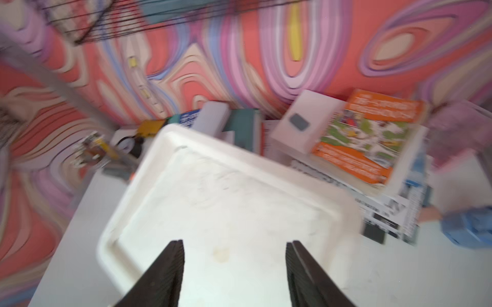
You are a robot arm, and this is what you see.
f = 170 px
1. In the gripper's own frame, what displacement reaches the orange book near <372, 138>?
Move the gripper 261 millimeters to the right, 37 millimeters down and 252 millimeters forward.
